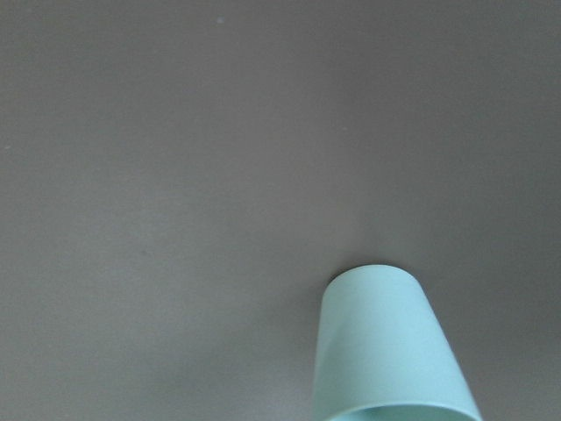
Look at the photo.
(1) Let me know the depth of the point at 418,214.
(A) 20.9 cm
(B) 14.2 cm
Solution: A
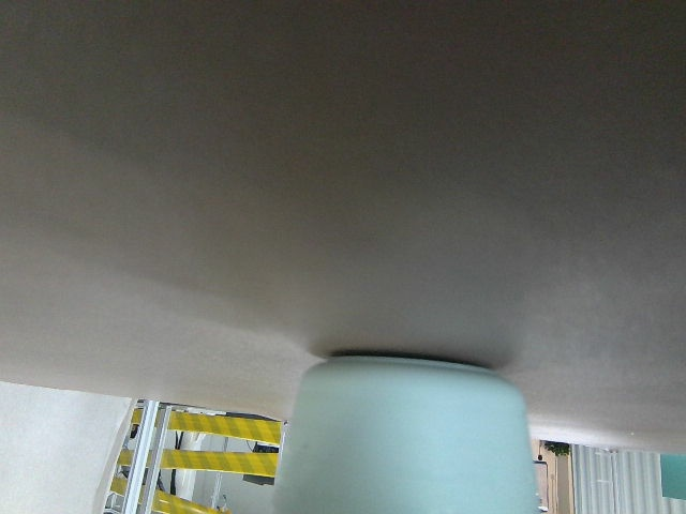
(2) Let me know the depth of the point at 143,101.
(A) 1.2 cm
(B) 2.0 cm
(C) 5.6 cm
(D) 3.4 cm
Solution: D
